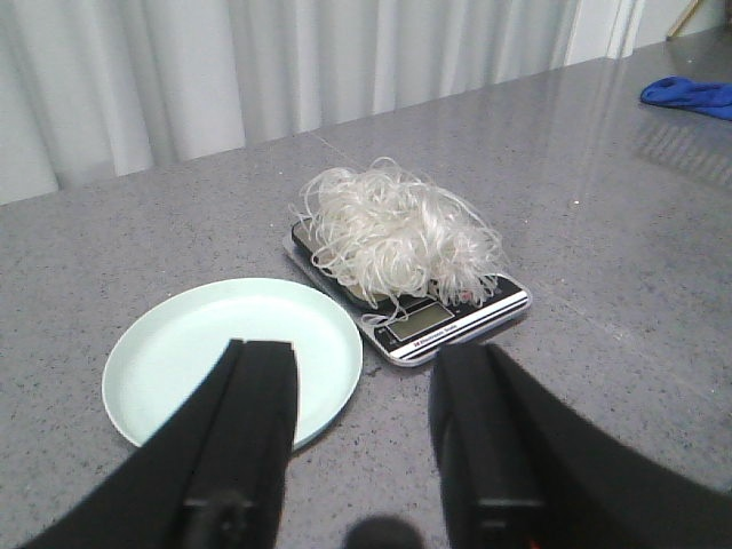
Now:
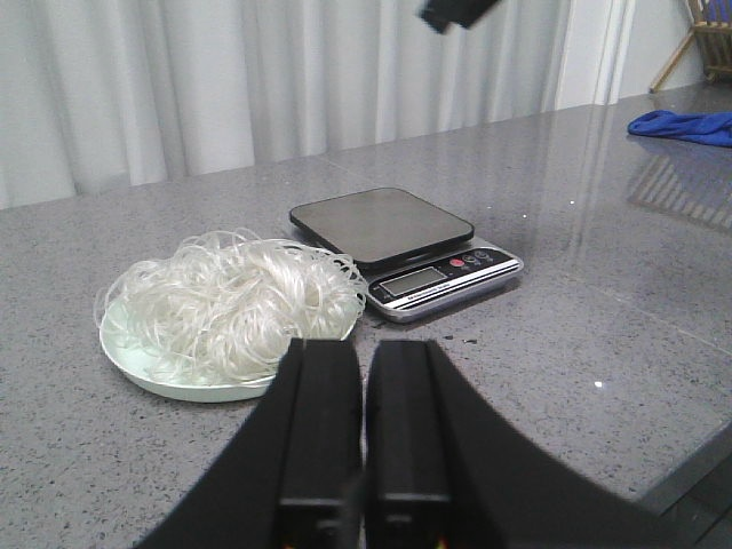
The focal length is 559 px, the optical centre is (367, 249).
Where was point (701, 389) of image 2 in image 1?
[694, 457]
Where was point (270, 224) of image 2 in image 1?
[262, 232]
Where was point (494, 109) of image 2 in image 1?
[501, 66]
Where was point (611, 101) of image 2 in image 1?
[625, 53]
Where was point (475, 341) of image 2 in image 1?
hidden
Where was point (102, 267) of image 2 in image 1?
[89, 291]
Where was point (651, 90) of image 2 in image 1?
[668, 38]
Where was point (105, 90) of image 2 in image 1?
[82, 77]
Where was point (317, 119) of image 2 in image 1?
[311, 92]
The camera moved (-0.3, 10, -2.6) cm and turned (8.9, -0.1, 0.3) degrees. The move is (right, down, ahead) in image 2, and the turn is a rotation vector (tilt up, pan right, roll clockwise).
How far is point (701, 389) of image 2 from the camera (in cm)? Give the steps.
Match in image 1: (694, 457)
Lens distortion: small
With the camera's turn undone = (694, 457) rotated by (-8.9, 0.1, -0.3) degrees = (721, 561)
Parallax in y = 561 − 389 = 172 px
Pixels from centre = 561 − 249 = 312 px
Depth = (focal length × move down − pixels from centre × move ahead) ÷ parallax = (559 × 10 − 312 × (-2.6)) ÷ 172 = (5590 − (-811.2)) ÷ 172 = 6401.2 ÷ 172 = 37.2 cm
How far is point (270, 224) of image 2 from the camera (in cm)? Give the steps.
Match in image 1: (262, 232)
Lens distortion: small
With the camera's turn undone = (262, 232) rotated by (-8.9, 0.1, -0.3) degrees = (262, 320)
Parallax in y = 320 − 224 = 96 px
Pixels from centre = 320 − 249 = 71 px
Depth = (focal length × move down − pixels from centre × move ahead) ÷ parallax = (559 × 10 − 71 × (-2.6)) ÷ 96 = (5590 − (-184.6)) ÷ 96 = 5774.6 ÷ 96 = 60.2 cm
